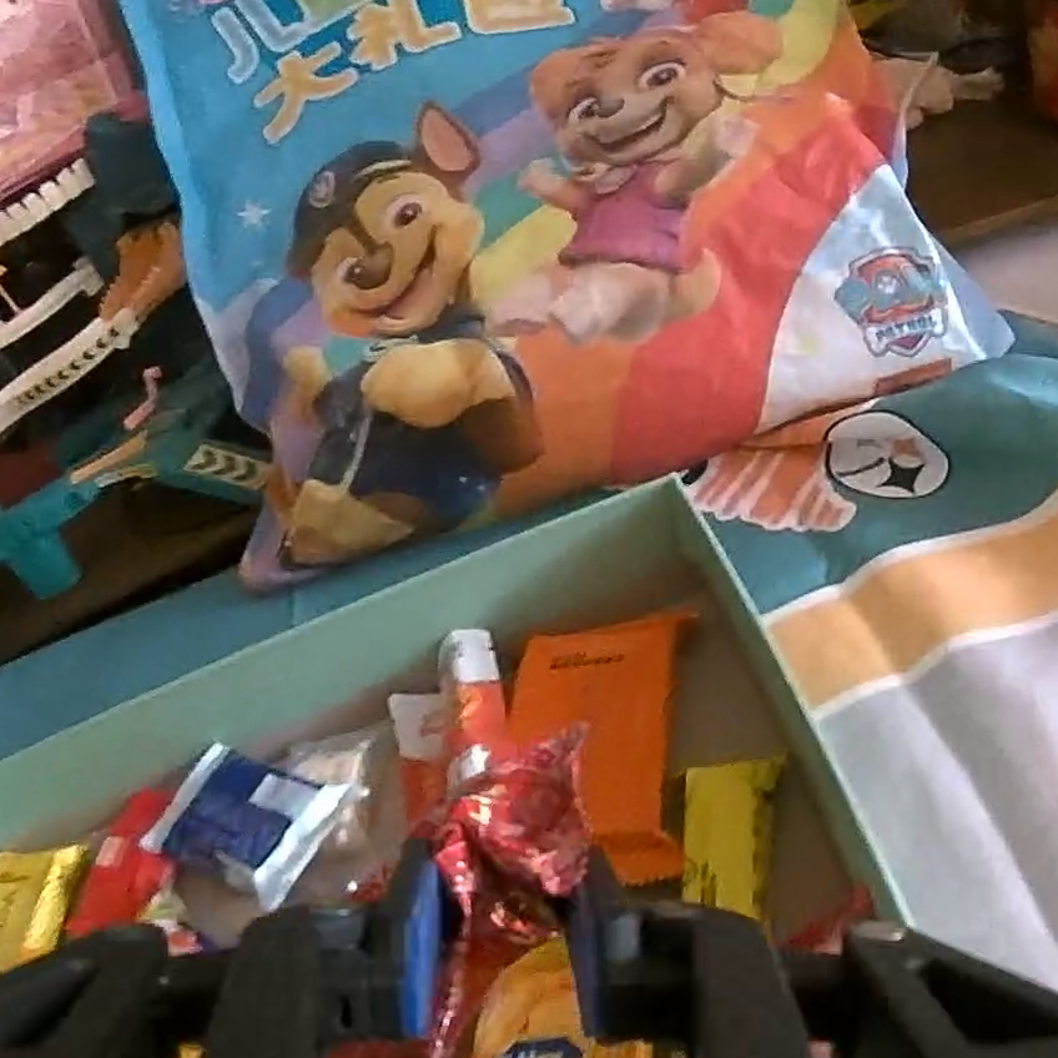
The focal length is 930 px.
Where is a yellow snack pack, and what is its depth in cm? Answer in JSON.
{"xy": [729, 801], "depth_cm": 26.5}
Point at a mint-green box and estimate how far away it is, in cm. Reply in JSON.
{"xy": [631, 554], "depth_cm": 34.1}
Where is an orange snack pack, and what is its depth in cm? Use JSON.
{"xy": [610, 678], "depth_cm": 31.5}
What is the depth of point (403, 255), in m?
0.42
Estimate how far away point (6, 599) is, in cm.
57.8
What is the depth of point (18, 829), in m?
0.39
